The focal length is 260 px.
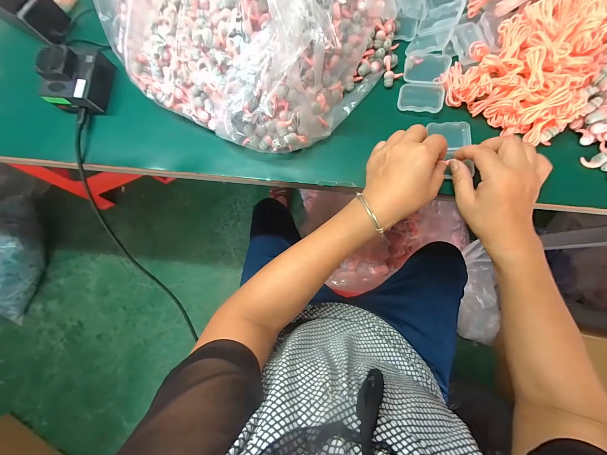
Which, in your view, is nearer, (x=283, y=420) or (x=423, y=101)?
(x=283, y=420)

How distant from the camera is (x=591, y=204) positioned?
1.133 feet

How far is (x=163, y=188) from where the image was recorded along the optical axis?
1054mm

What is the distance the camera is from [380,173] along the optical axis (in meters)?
0.286

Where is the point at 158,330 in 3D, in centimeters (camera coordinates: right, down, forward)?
(-59.1, 42.1, 103.9)

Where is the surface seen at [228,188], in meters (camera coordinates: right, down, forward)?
(-0.304, -0.160, 1.041)

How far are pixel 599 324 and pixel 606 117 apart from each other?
1.949 ft

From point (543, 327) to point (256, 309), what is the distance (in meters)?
0.298

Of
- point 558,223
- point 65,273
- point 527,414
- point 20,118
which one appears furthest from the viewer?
point 65,273

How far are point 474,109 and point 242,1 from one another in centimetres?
31.0

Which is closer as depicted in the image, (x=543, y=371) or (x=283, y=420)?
(x=283, y=420)

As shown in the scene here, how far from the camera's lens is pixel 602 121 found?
30.8 centimetres

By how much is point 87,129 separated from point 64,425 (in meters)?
1.357

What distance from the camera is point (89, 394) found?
3.475 feet

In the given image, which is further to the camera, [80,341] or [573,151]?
[80,341]

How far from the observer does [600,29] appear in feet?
0.989

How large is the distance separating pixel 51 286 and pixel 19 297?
13.2cm

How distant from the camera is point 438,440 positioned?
23.1 cm

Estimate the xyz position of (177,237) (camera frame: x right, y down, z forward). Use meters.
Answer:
(-0.508, 0.040, 1.030)

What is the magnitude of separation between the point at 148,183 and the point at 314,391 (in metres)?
1.096

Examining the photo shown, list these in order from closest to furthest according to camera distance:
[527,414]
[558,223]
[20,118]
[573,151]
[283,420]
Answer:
[283,420] → [527,414] → [573,151] → [20,118] → [558,223]

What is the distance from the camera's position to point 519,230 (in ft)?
0.873

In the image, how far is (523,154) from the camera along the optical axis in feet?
0.886
